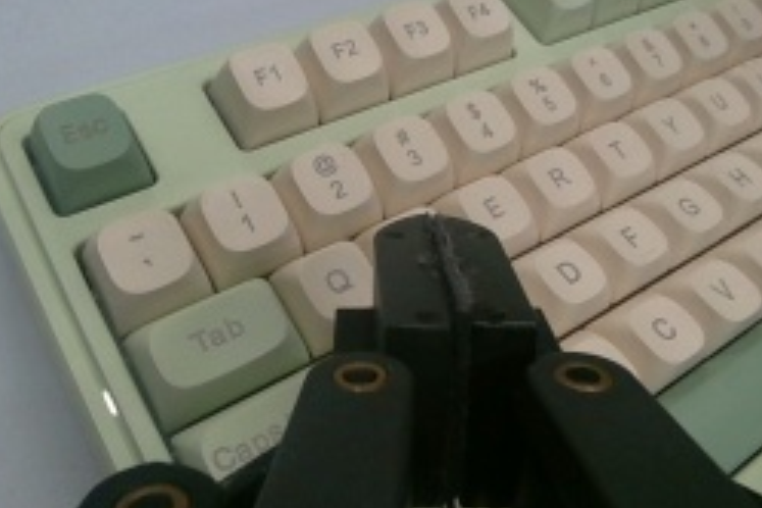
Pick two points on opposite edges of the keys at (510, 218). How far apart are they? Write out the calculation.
True span ≈ 1.8 cm
Edges: (462, 188), (537, 235)
Apparent span = √((537 - 462)² + (235 - 188)²) = 89 px
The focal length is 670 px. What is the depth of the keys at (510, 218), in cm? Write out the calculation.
Depth = focal length · true span / apparent span = 670 · 1.8 / 89 = 13.6 cm
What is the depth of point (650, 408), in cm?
6.6
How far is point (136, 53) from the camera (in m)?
0.187
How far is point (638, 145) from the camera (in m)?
0.152
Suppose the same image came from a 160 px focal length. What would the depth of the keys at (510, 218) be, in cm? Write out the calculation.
Depth = focal length · true span / apparent span = 160 · 1.8 / 89 = 3.2 cm
